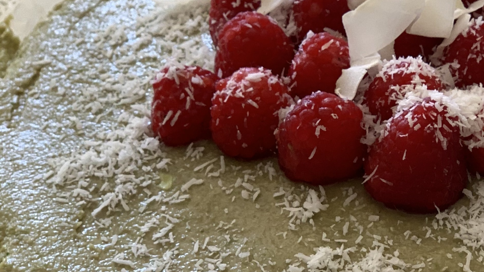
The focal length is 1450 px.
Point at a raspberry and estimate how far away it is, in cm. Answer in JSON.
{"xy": [417, 161], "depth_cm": 28.9}
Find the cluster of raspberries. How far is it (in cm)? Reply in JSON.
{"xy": [408, 84], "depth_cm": 30.1}
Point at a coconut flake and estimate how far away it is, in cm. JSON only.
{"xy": [389, 7], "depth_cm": 31.3}
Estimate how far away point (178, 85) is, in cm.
31.2
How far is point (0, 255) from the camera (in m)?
0.299
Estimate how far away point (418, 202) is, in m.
0.294
